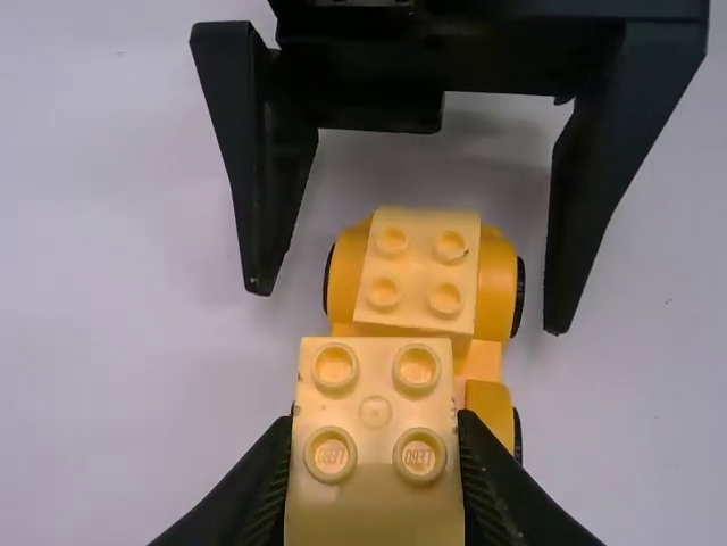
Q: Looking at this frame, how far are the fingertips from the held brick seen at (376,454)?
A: ~11 mm
